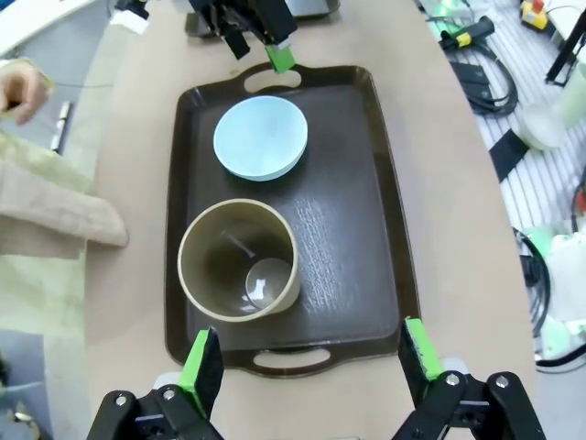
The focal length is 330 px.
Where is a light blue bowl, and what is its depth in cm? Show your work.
Position in the image: (261, 135)
Edge pixels: (213, 138), (307, 138)
Span in the image = 307 - 213 = 94 px
Physical span ≈ 11.3 cm
Depth = focal length × physical span / span in the image = 330 × 11.3 / 94 = 39.7 cm
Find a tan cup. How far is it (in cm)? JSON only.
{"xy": [239, 258], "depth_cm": 33.7}
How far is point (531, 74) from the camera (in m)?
0.618
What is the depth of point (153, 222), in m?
0.423
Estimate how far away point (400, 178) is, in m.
0.409
